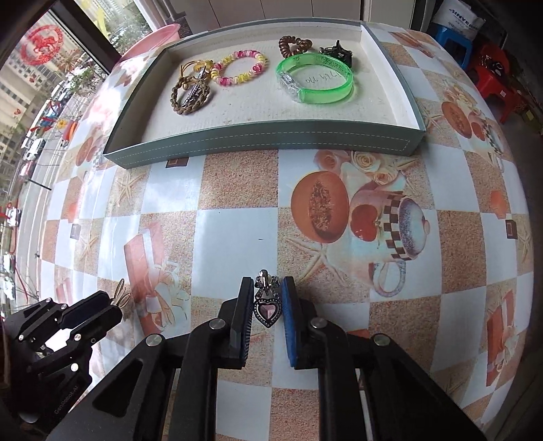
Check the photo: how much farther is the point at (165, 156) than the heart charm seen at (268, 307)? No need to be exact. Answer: 5 centimeters
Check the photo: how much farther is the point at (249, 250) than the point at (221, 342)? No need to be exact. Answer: 8 centimeters
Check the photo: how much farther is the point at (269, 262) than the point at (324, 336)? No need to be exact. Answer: 7 centimeters
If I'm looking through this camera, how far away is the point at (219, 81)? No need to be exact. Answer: 18 centimeters
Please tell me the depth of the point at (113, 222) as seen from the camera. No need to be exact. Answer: 18 centimeters
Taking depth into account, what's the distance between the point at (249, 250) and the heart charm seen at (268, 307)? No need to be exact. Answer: 4 centimeters
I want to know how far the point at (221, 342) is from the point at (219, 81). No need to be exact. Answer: 23 centimeters
